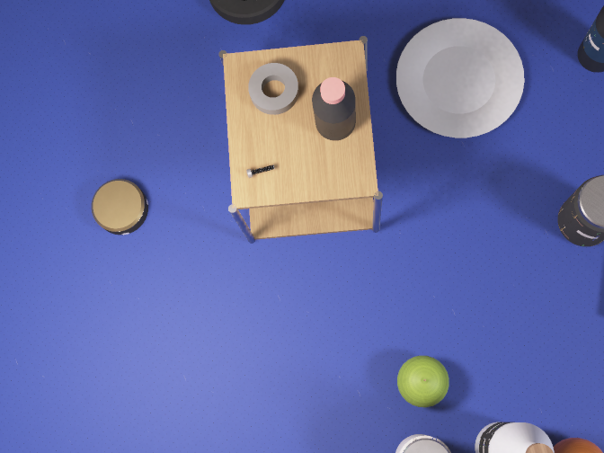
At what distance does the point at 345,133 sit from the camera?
3.916 feet

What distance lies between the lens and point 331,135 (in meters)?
1.191

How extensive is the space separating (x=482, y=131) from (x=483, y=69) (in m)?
0.107

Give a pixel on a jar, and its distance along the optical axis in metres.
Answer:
(596, 210), 1.255 metres

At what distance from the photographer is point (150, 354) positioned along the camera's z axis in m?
1.390

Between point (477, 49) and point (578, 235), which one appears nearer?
point (578, 235)

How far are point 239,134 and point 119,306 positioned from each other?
370mm

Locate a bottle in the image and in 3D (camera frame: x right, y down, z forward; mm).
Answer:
[334, 109], at (40, -145, 1116)

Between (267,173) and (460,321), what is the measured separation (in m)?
0.391

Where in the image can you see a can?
(119, 207)

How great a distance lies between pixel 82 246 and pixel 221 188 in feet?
0.787

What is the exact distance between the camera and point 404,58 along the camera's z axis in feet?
4.750

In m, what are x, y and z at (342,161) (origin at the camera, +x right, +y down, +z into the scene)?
(0.054, -0.087, 1.206)

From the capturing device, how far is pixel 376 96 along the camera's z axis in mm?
1452

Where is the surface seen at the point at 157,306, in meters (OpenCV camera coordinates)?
(-0.224, 0.125, 1.404)

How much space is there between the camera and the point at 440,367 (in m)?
1.304

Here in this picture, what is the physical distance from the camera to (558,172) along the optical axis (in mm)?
1408

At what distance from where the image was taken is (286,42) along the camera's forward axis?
1481 mm
